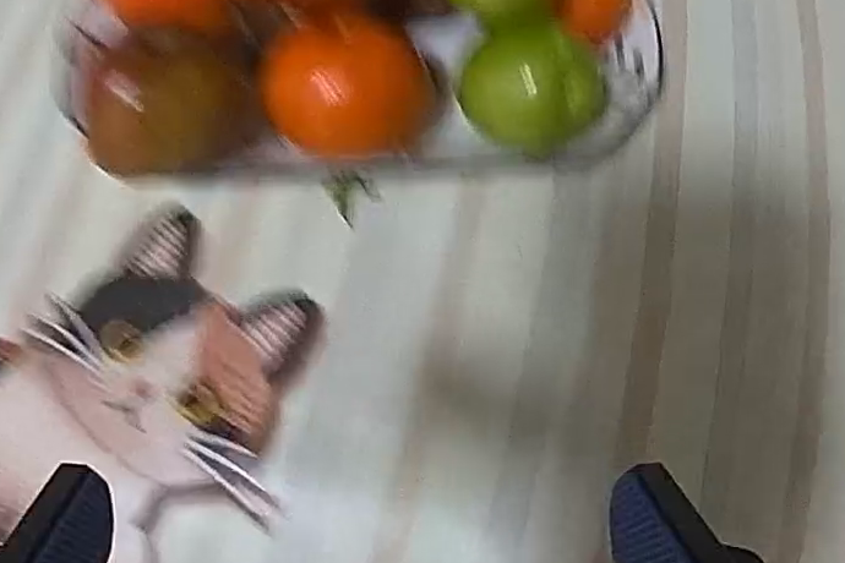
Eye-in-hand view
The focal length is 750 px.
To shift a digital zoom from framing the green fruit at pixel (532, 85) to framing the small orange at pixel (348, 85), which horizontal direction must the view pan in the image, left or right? left
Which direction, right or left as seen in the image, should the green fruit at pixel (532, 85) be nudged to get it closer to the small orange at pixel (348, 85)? left
